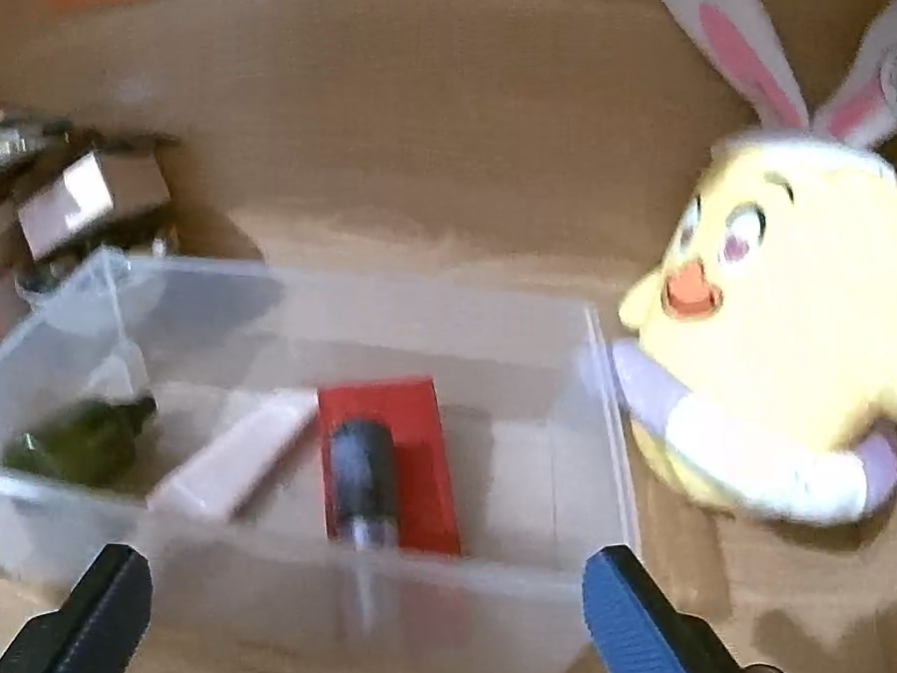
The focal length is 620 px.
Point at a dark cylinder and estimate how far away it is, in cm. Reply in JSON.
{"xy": [360, 475], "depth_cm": 23.6}
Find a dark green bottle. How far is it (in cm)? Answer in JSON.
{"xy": [76, 440], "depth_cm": 24.2}
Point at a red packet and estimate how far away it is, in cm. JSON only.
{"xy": [410, 450], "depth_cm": 26.9}
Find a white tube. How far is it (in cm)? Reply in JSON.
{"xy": [240, 455], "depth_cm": 28.0}
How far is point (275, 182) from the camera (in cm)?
36.5
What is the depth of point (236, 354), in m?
0.327
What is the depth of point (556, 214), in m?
0.335
